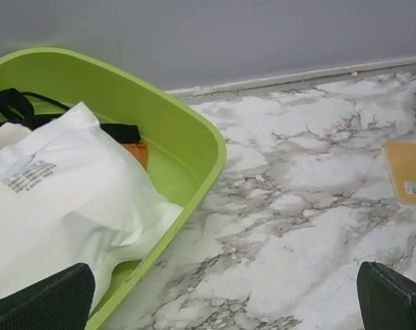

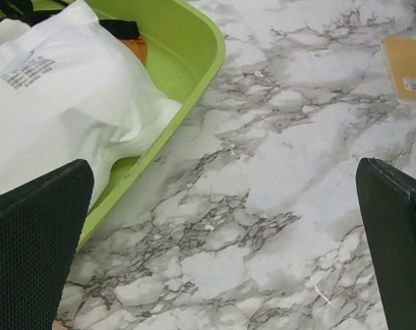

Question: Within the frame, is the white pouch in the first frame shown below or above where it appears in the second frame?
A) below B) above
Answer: A) below

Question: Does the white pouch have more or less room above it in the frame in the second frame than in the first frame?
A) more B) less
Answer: B) less

